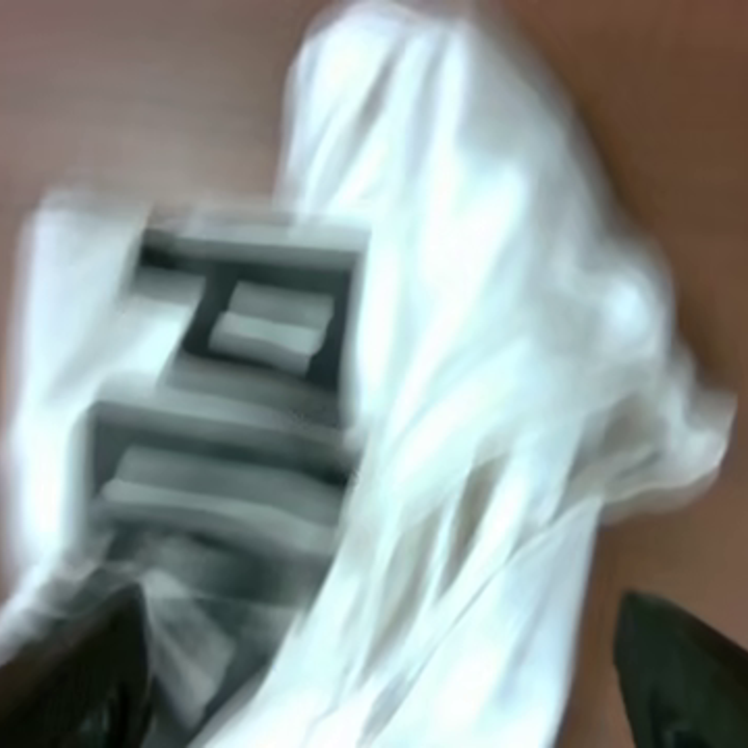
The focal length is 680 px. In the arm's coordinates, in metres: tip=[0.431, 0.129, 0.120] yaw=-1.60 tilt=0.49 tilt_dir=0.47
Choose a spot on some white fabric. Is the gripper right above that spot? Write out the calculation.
White fabric: pixel (541, 426)
Spot straight below the gripper: (480, 506)
Error right in the image ≈ 0.015 m
Error up in the image ≈ 0.020 m
Image right, in the arm's axes = (cos(yaw), sin(yaw)) = (cos(-1.60), sin(-1.60)) = (-0.029, -1.000)
Image up, in the arm's axes = (-sin(yaw), cos(yaw)) = (1.000, -0.029)
Move = error right × image right + error up × image up = 0.015 × (-0.029, -1.000) + 0.020 × (1.000, -0.029) = (0.020, -0.016) m
New position = tip + move = (0.431, 0.129) + (0.020, -0.016) = (0.451, 0.113) m
Length of the move = √(0.020² + (-0.016)²) = 0.026 m
Lined up (within 0.02 m)? 0.026 ≥ 0.02, so no
